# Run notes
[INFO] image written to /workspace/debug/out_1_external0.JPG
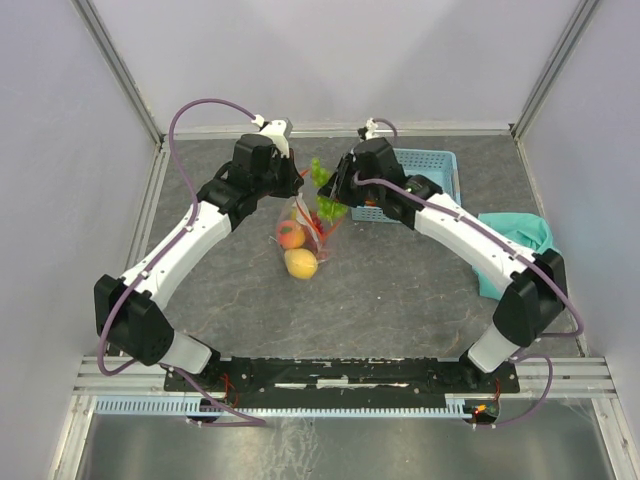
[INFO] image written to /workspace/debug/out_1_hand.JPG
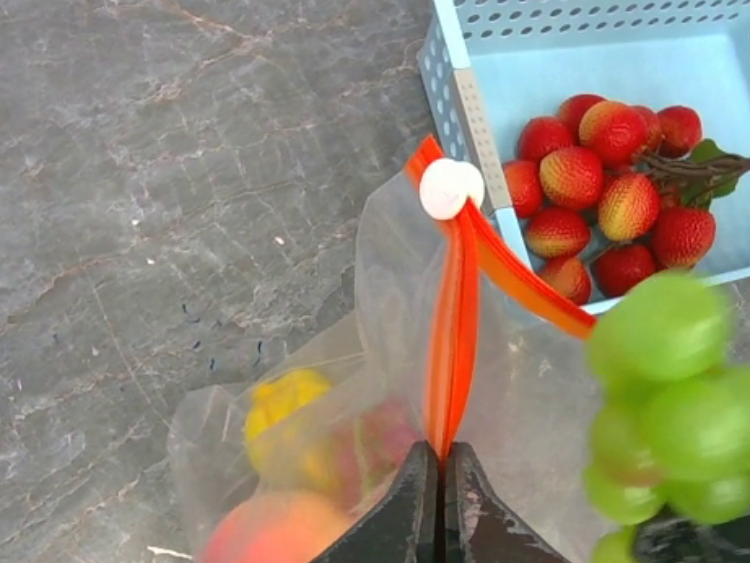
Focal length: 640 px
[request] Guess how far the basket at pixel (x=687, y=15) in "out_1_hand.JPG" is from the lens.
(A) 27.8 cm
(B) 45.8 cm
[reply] (B) 45.8 cm
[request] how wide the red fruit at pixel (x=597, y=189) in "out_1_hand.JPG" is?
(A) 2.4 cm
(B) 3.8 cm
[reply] (B) 3.8 cm
